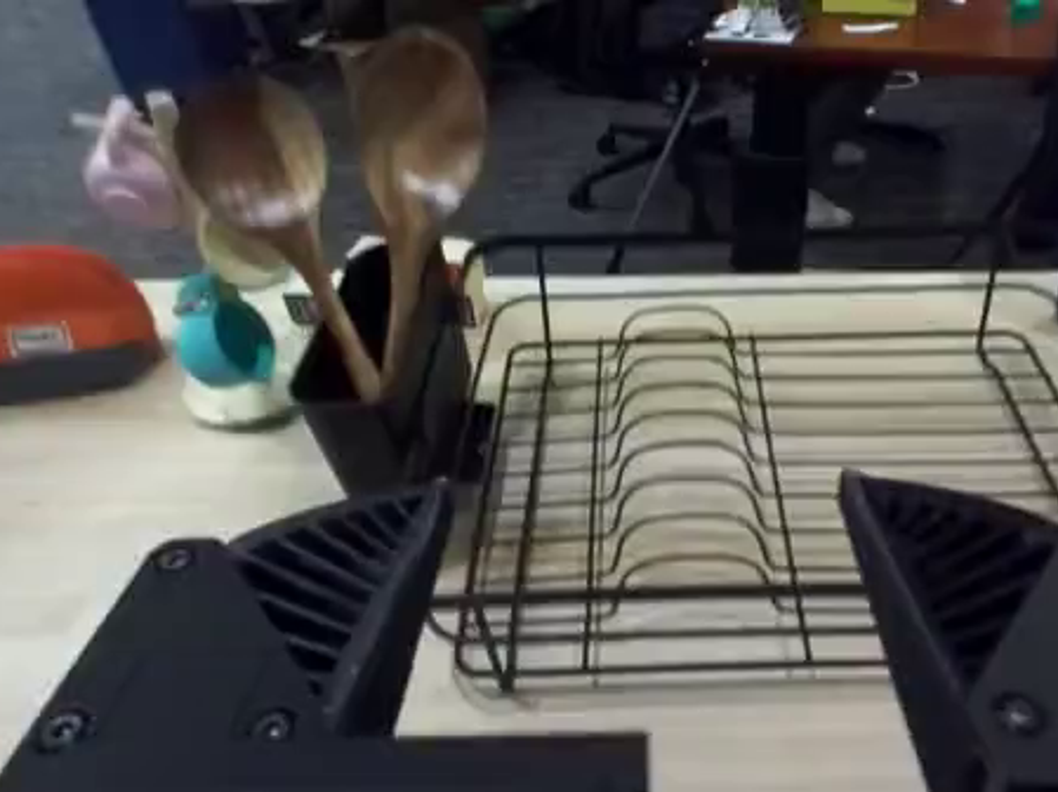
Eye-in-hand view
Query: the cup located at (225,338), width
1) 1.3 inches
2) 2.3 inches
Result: 2
